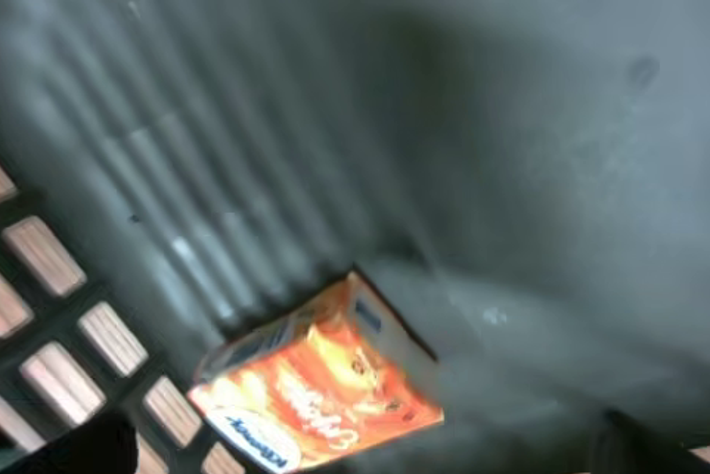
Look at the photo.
which way to nudge the arm for the orange box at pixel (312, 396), left or right

left

how far do the fingers have to go forward to get to the orange box
Report lengths in centimeters.

roughly 5.0 centimetres

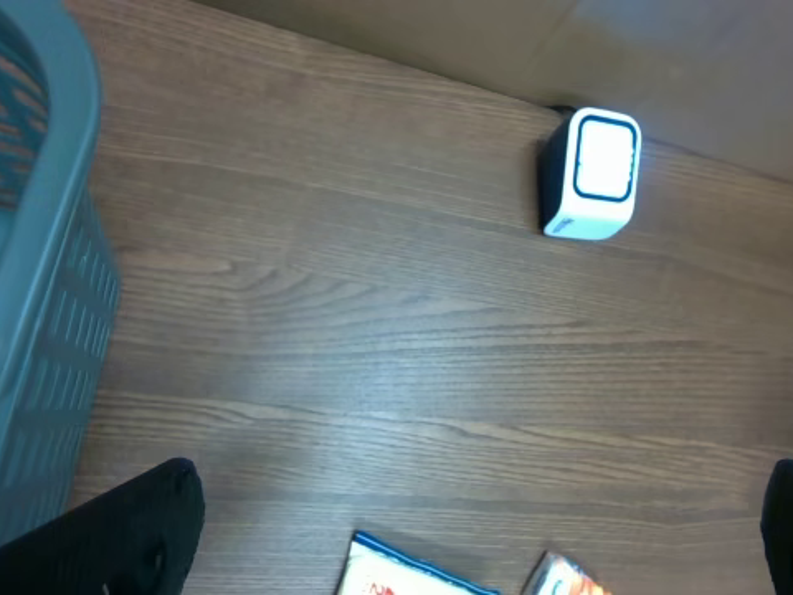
which way to nudge the arm for the basket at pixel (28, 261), left or right

left

how far do the fingers have to go forward to get to the basket
Report lengths in centimeters.

roughly 11.5 centimetres

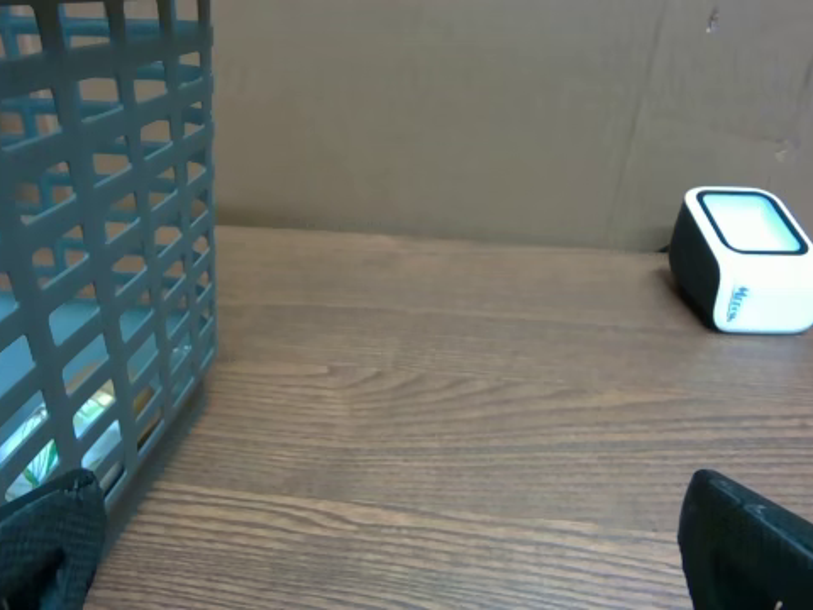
which way to nudge the arm for the grey basket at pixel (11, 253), left or right

left

how far do the fingers have to go forward to get to the grey basket
Report lengths in centimeters.

roughly 8.6 centimetres

